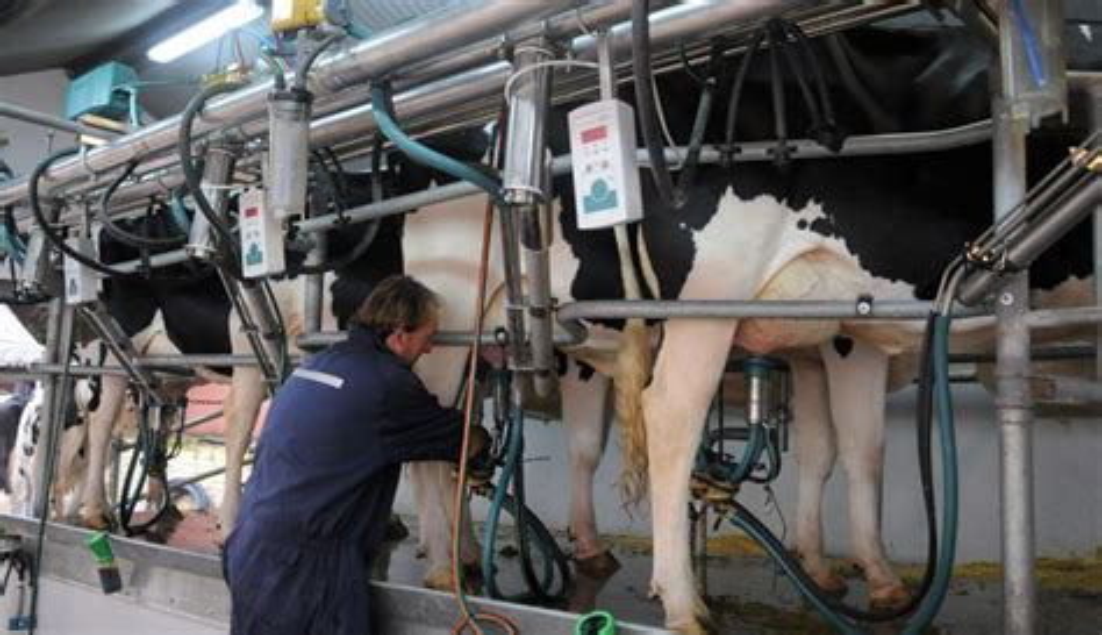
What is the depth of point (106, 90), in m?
3.374
